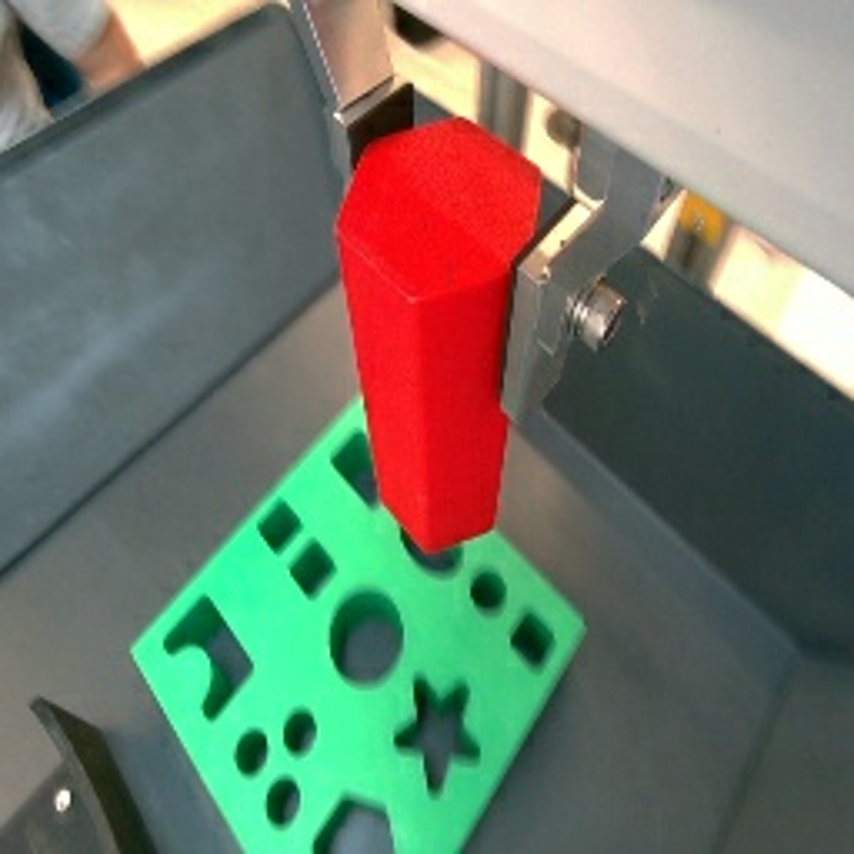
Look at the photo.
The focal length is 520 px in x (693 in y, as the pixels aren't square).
which of the green block and the red peg does the camera see from farther away
Reply in plain English. Answer: The green block.
Can I get the width of the red peg in cm? Reply in plain English. Answer: Best guess: 4.1 cm.
